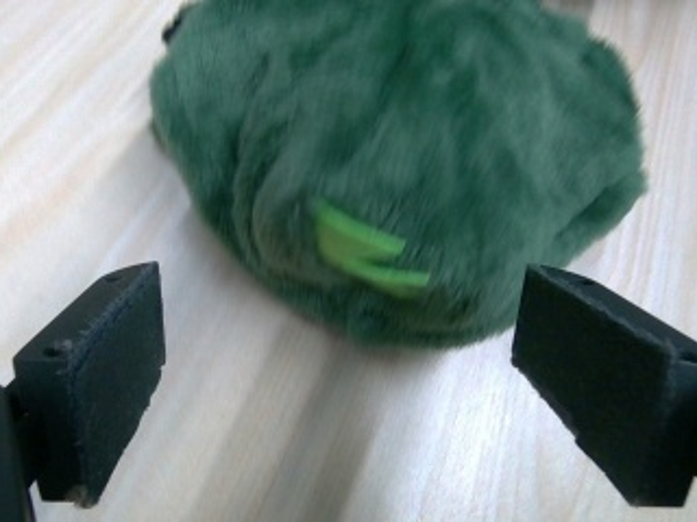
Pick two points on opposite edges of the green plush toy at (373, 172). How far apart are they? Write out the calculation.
Physical size ≈ 13.3 cm
Edge pixels: (181, 172), (641, 172)
Size in the image = 641 - 181 = 460 px
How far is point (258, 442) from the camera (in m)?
0.141
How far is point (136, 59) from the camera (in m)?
0.201
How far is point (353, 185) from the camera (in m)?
0.096
